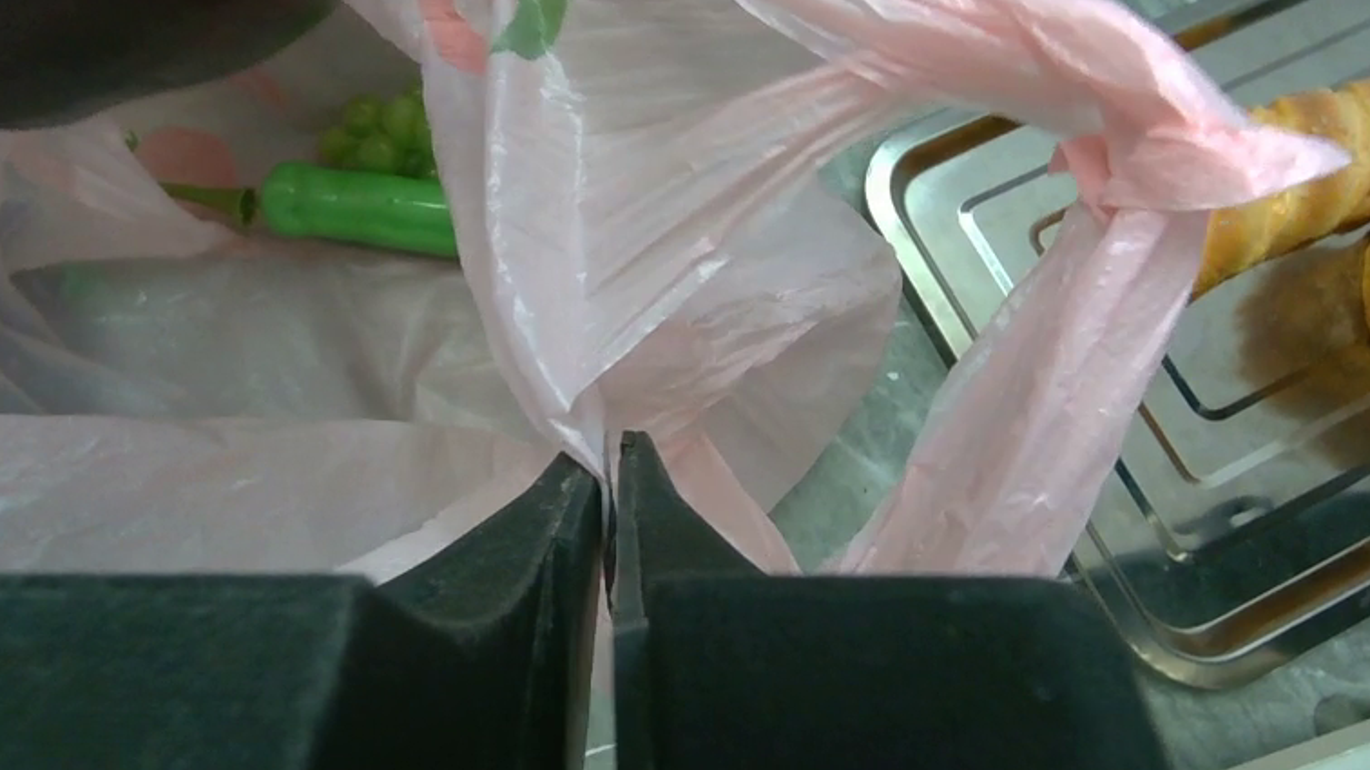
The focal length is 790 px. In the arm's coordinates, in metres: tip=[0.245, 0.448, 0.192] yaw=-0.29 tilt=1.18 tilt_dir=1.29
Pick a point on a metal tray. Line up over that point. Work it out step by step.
Metal tray: pixel (1233, 560)
Where the gripper would land: (611, 446)
Offset right in the image ≈ 0.242 m
Offset up in the image ≈ -0.012 m
Image right, in the arm's axes = (cos(yaw), sin(yaw)) = (cos(-0.29), sin(-0.29)) = (0.958, -0.286)
Image up, in the arm's axes = (-sin(yaw), cos(yaw)) = (0.286, 0.958)
Move = offset right × image right + offset up × image up = 0.242 × (0.958, -0.286) + (-0.012) × (0.286, 0.958) = (0.228, -0.081) m
New position = tip + move = (0.245, 0.448) + (0.228, -0.081) = (0.473, 0.367) m
Distance to move = √(0.228² + (-0.081)²) = 0.242 m
Lined up to begin with (within 0.02 m)? 0.242 ≥ 0.02, so no
